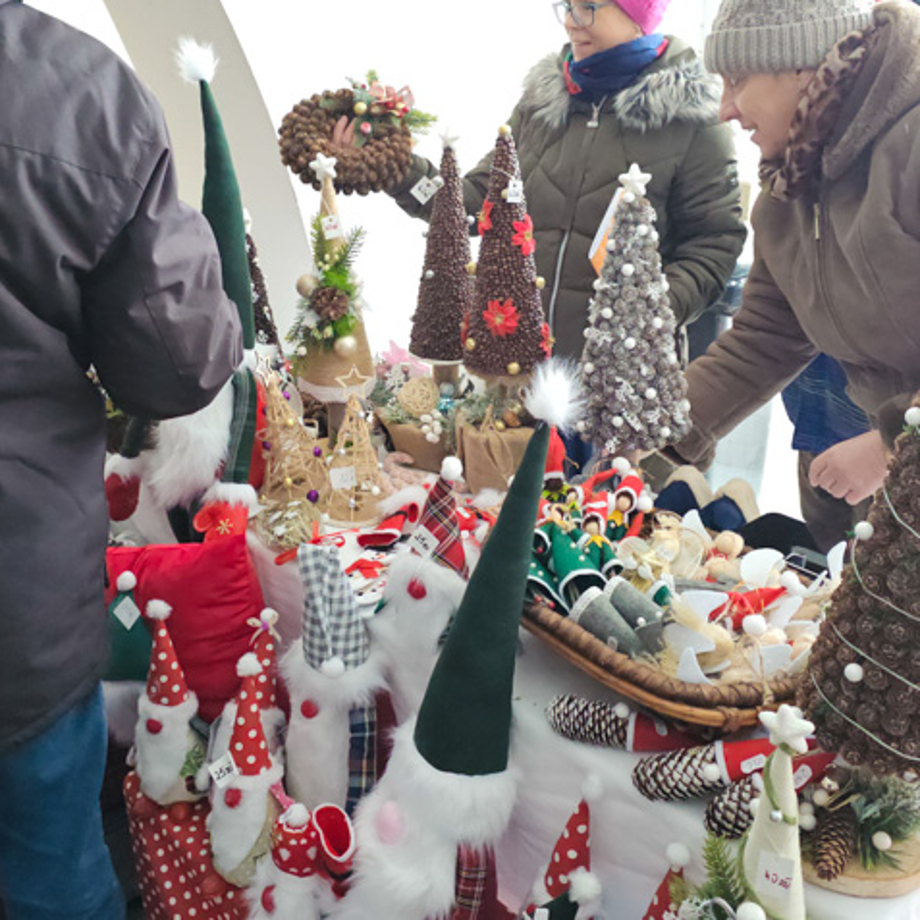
- d_depth(the small stuffed ornament at 332,689, the wicker basket at 656,681): 1 foot
- d_depth(the point at 400,438, the girl in puffy coat at 915,247): 2 feet
- d_depth(the point at 747,384, the point at 473,656): 2 feet
- distance between the wicker basket at 656,681 and the dark scarf at 816,118: 3 feet
